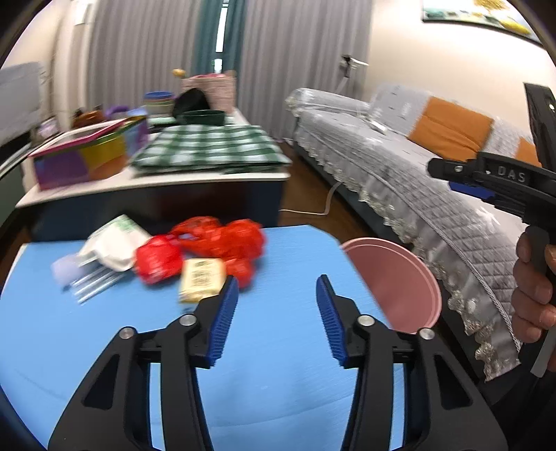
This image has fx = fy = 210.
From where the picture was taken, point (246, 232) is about 0.8ft away.
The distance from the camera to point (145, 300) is 0.7ft.
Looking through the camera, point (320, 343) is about 0.7ft away.
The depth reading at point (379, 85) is 5.3ft.
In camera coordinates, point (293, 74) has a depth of 5.7ft.
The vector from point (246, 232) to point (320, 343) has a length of 0.5ft.
